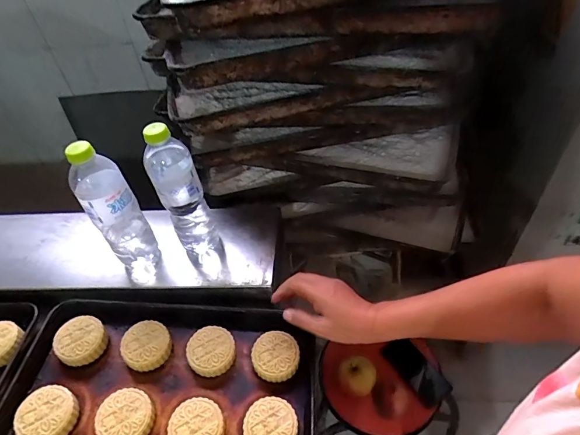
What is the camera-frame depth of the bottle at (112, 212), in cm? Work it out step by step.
Opposite edges: (72, 142), (154, 281)
Real size across the view: about 23.3 cm
Size in the image = sqrt((154 - 72)^2 + (281 - 142)^2) = 161 px
Focal length: about 390 px
Depth = focal length * real size / size in the image = 390 * 23.3 / 161 = 56.4 cm
